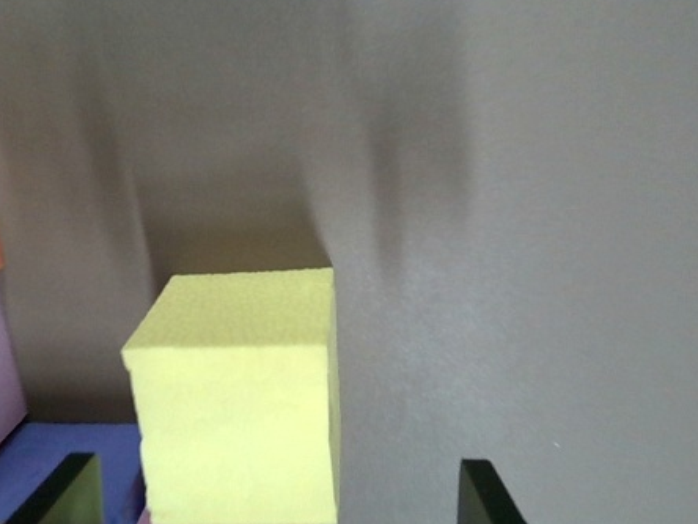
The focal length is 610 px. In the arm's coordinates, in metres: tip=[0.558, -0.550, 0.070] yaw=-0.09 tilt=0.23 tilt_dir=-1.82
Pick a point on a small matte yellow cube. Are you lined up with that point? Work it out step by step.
Small matte yellow cube: pixel (236, 400)
Going straight down, the gripper lands at: (285, 461)
Offset right in the picture: about -0.013 m
Offset up in the picture: about 0.021 m
Picture right, in the arm's axes = (cos(yaw), sin(yaw)) = (cos(-0.09), sin(-0.09)) = (0.996, -0.090)
Picture up, in the arm's axes = (-sin(yaw), cos(yaw)) = (0.090, 0.996)
Move = offset right * picture right + offset up * picture up = -0.013 * (0.996, -0.090) + 0.021 * (0.090, 0.996) = (-0.011, 0.022) m
Target = tip + move = (0.558, -0.550) + (-0.011, 0.022) = (0.547, -0.528) m
Length of the move = sqrt((-0.011)^2 + 0.022^2) = 0.025 m
Lined up (within 0.02 m)? 0.025 >= 0.02, so no
